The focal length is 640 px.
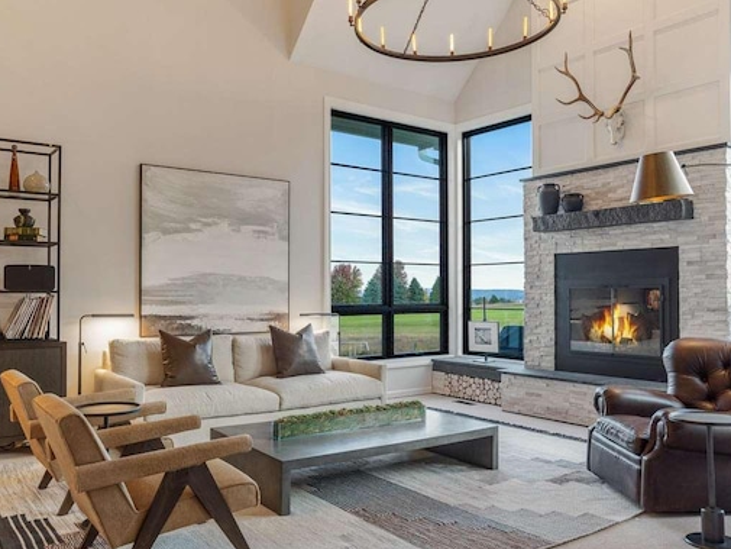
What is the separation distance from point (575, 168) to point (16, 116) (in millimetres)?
5136

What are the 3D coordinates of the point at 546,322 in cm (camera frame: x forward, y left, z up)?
(684, -190, -50)

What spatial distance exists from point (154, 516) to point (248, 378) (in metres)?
3.29

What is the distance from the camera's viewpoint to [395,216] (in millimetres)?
7742

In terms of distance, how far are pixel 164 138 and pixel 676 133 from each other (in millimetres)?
4598

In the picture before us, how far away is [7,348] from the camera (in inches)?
181

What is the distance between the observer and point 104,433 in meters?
3.18

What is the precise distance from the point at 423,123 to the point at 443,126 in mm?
331

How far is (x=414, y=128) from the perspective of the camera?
7871 mm

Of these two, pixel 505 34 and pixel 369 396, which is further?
pixel 505 34

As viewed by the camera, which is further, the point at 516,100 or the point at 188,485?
the point at 516,100

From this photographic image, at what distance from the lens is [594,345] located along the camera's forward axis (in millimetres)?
6425

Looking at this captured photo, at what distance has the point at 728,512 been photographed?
3.61 meters

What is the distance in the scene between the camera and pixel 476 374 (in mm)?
7169

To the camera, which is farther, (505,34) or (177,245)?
(505,34)

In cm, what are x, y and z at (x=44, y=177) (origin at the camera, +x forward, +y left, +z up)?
(510, 258, 78)

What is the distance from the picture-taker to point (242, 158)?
638 cm

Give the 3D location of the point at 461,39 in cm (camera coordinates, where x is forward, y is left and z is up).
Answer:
(751, -110, 270)

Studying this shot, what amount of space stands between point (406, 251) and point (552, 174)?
1951 millimetres

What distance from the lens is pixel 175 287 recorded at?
231 inches

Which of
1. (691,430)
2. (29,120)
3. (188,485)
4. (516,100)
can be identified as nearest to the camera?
(188,485)

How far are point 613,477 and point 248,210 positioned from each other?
13.2 ft

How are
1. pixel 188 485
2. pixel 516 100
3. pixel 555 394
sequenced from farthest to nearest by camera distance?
pixel 516 100, pixel 555 394, pixel 188 485
